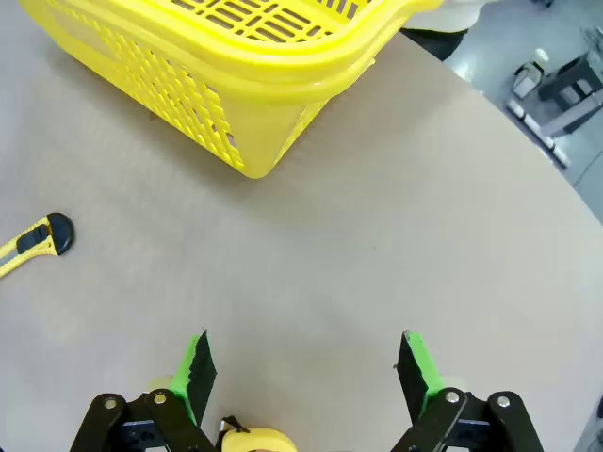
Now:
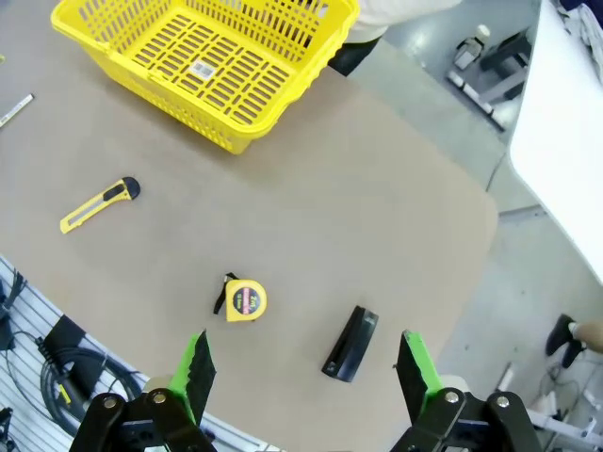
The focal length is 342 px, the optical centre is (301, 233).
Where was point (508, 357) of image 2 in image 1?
hidden
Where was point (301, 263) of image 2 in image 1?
[373, 396]
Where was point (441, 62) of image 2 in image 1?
[499, 90]
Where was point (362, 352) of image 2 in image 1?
out of view
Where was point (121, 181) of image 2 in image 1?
[44, 220]
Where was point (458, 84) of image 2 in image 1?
[518, 114]
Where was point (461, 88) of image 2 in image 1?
[521, 118]
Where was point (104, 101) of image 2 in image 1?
[48, 85]
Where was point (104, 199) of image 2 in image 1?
[18, 249]
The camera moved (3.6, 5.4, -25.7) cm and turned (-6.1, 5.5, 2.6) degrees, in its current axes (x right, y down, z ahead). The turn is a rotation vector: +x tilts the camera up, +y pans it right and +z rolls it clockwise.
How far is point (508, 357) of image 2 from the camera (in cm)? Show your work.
Match in image 1: hidden, so can't triangulate
Estimated depth ≈ 163.6 cm
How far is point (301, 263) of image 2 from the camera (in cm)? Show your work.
Match in image 1: (373, 396)
Lens distortion: too large to triangulate
Estimated depth ≈ 51.8 cm
